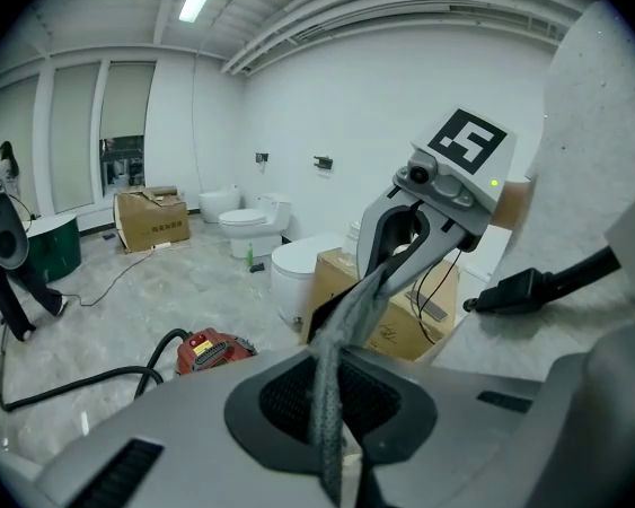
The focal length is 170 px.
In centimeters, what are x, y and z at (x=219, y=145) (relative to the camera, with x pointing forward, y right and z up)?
(244.8, -168.3, 187.6)

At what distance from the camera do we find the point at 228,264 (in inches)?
63.69

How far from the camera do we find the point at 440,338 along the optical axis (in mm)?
413

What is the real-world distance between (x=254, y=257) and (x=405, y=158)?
1.734 meters

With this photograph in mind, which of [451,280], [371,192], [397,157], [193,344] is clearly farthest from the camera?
[371,192]

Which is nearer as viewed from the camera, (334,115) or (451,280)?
(451,280)

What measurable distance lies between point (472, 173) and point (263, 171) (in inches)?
102.07

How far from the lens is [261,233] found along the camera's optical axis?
5.717 feet

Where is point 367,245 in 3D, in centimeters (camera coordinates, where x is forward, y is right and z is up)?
(16.2, 4.8, 0.9)

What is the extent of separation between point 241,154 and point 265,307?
263.2cm

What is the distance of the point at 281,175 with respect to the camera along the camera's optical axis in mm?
2043

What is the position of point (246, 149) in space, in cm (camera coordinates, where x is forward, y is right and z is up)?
(244.4, -115.5, 169.8)

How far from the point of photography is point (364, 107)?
1.209 meters

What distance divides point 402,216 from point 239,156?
3.269m

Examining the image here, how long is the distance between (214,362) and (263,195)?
1.808 metres

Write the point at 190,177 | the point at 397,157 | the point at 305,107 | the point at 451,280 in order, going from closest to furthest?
the point at 451,280 → the point at 397,157 → the point at 305,107 → the point at 190,177

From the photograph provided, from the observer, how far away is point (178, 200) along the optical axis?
174.0 cm

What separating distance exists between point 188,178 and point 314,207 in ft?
7.581

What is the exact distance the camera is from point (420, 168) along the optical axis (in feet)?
0.444

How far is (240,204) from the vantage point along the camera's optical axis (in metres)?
2.871

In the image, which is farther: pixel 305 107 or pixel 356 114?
pixel 305 107

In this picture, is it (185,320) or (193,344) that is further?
(185,320)

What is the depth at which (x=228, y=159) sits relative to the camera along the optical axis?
266.5cm
